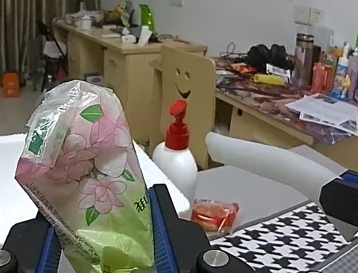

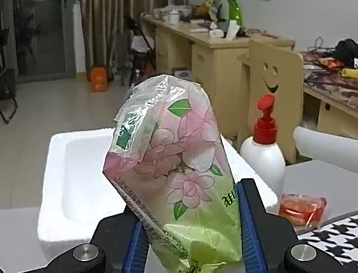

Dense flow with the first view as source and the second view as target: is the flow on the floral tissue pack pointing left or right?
Right
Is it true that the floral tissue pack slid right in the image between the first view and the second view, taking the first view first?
Yes
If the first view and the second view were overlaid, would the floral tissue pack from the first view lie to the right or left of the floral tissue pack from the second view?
Left
